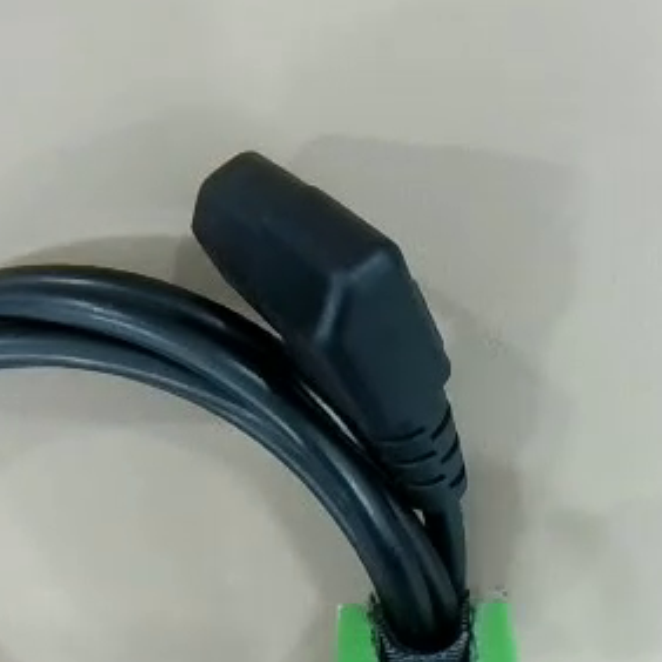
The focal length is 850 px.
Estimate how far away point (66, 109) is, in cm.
12.2
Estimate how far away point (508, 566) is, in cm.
15.6
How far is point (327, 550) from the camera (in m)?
0.154
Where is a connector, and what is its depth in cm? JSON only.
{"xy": [329, 282], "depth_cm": 10.0}
